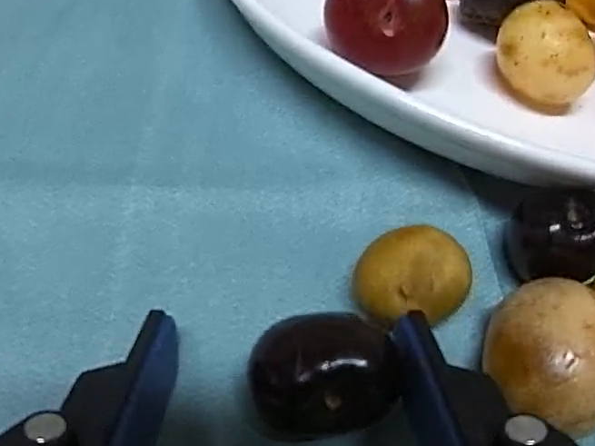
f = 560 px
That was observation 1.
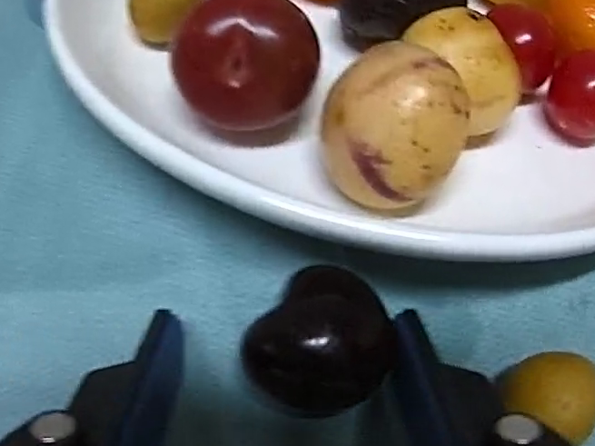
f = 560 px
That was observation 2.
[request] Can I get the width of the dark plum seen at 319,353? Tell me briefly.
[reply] The dark plum seen at 319,353 measures 2.6 cm across.
